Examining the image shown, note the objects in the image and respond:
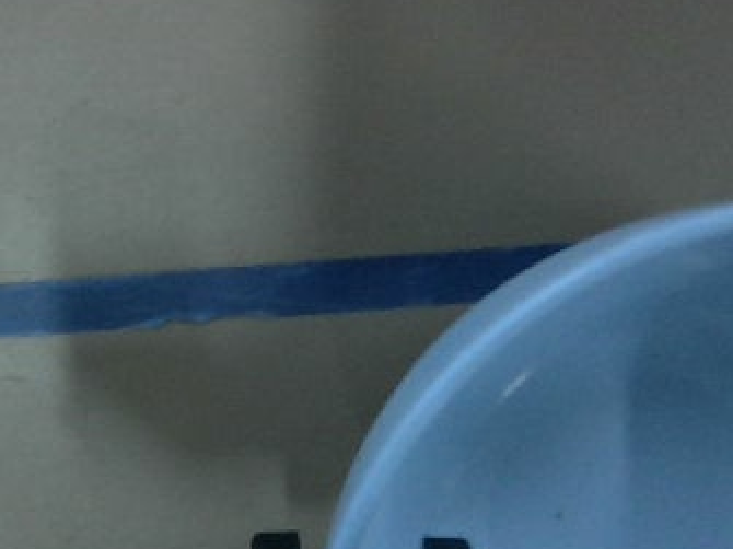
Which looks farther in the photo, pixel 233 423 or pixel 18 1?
pixel 233 423

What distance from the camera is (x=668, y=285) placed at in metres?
0.168

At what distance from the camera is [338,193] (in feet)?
0.600

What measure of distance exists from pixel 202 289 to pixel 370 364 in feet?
0.113

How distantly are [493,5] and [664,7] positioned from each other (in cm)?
3.0

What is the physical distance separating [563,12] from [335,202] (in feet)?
0.169

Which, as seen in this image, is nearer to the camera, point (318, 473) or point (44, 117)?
point (44, 117)

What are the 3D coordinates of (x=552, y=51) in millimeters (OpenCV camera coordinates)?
(32, -39, 183)

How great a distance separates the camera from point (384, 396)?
7.56 inches

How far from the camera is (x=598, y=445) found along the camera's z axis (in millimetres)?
179

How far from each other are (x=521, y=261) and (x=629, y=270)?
0.091ft

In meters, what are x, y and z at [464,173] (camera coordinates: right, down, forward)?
(0.017, -0.018, 0.186)

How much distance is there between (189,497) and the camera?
191 millimetres

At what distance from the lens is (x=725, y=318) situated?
0.171 metres

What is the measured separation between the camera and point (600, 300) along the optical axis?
169mm

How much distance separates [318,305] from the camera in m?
0.186

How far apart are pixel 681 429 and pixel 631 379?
1.4cm

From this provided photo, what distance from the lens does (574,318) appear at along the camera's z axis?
17.0cm

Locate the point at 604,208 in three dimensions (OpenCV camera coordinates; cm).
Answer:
(4.3, -1.2, 19.1)

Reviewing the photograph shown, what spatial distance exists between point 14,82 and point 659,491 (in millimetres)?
133
